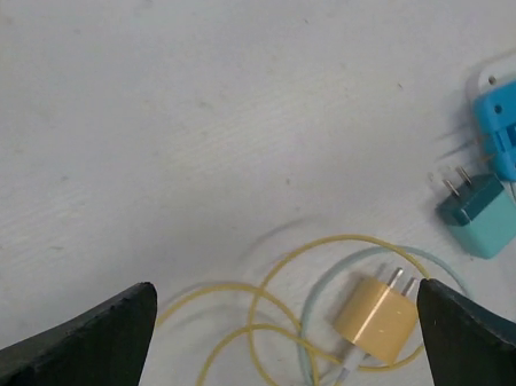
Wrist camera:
<question>If the picture were flipped upside down, would the yellow plug @ 377,320 be above the teal plug @ 479,213?</question>
<answer>yes</answer>
<question>To pass between the teal plug @ 479,213 and the yellow plug @ 377,320 without going around either, which side of the teal plug @ 479,213 should the fingers skim past, right or left?</question>
<answer>left</answer>
<question>Of the two upright gridlines in a rule-of-thirds overlay, which one, left or right, is closer to the teal plug @ 479,213?</question>
<answer>right</answer>
